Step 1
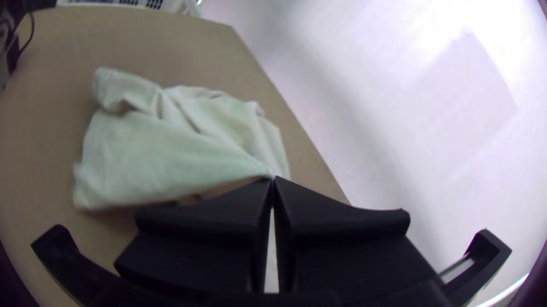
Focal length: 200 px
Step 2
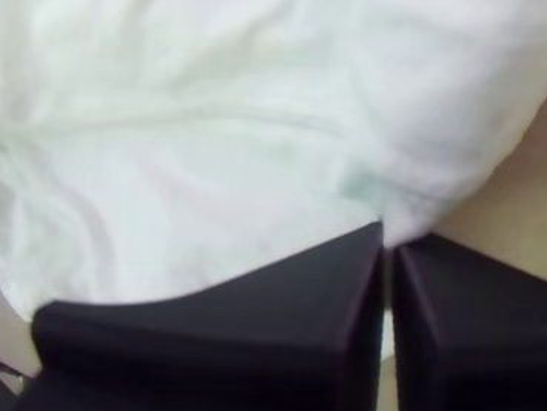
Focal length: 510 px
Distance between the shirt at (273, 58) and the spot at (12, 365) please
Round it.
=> 40 cm
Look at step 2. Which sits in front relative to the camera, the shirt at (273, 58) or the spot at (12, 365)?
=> the shirt at (273, 58)
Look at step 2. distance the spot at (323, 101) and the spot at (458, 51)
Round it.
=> 3 cm
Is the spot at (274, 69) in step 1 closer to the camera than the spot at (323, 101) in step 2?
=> no
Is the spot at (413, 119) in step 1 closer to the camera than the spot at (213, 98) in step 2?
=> no
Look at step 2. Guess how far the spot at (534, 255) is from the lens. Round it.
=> 12 cm
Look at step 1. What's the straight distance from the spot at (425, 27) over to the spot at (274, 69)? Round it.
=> 47 cm
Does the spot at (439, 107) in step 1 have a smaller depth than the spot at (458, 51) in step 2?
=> no
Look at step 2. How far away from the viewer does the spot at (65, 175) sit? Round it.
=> 15 cm
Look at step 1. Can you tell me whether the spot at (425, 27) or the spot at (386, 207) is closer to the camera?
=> the spot at (425, 27)
